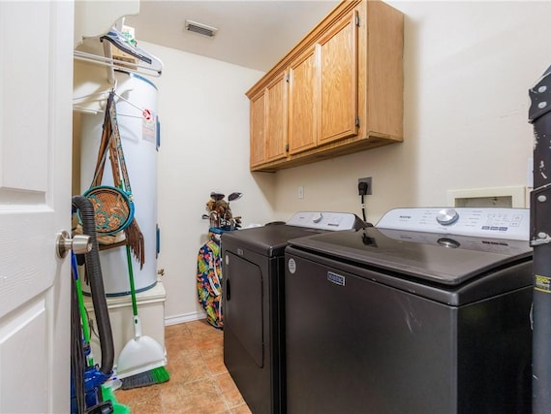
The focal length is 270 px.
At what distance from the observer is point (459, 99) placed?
4.65 feet

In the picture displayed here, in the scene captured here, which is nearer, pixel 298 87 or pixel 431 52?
pixel 431 52

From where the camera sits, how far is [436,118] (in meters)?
1.52

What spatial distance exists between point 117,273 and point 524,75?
2406 mm

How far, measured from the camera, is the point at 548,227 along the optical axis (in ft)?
1.73

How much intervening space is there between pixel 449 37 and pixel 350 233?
1.20 m

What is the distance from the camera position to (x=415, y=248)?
85cm

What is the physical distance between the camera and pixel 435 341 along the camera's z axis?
59 centimetres

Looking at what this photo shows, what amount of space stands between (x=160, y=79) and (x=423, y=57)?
2152 mm

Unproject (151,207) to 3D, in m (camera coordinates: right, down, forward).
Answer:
(-0.88, 0.00, 1.89)

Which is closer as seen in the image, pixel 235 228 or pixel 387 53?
pixel 387 53

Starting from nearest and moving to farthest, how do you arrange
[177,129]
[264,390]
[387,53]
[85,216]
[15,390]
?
[15,390]
[85,216]
[264,390]
[387,53]
[177,129]

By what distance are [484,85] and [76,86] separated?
221 centimetres

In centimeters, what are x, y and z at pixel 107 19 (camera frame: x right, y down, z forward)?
(-71, -79, 112)

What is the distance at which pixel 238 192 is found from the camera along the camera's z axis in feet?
9.40

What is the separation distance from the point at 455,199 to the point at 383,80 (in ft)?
2.52

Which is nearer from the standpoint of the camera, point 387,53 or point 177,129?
point 387,53

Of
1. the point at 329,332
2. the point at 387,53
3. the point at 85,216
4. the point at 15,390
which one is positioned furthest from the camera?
the point at 387,53

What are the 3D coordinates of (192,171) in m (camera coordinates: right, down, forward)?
(-0.83, -0.35, 2.65)

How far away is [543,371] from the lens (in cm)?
53

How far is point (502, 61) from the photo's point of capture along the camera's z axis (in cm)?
125

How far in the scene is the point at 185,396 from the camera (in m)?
1.56

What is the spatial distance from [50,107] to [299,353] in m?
1.12
